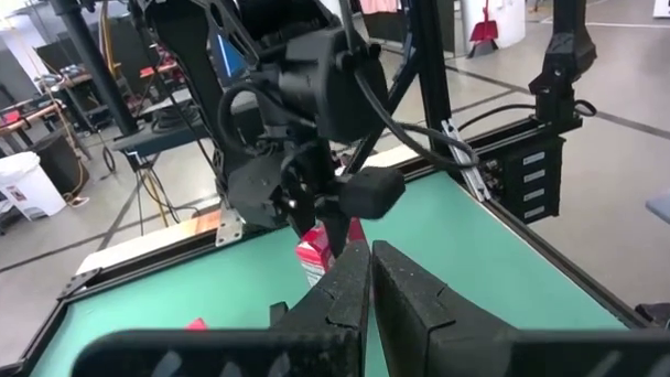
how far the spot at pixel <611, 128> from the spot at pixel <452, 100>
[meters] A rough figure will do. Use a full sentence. distance from the spot at pixel <611, 128> to the spot at pixel <452, 100> is roughly 1.3 m
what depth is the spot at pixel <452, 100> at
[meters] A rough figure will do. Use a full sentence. Seen from the camera, the spot at pixel <452, 100> lies at a depth of 3.2 m.
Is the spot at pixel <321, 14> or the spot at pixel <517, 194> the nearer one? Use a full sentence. For the spot at pixel <321, 14> versus the spot at pixel <517, 194>, closer to the camera is the spot at pixel <321, 14>.
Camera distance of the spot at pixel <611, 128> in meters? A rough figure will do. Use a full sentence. From the lens, the spot at pixel <611, 128> is about 2.2 m away.
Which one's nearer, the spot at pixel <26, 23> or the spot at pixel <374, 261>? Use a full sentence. In the comparison between the spot at pixel <26, 23> and the spot at pixel <374, 261>, the closer to the camera is the spot at pixel <374, 261>.
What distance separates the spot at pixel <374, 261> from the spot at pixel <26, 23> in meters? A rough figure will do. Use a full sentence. The Euclidean distance from the spot at pixel <374, 261> to the spot at pixel <26, 23> measures 5.8 m.
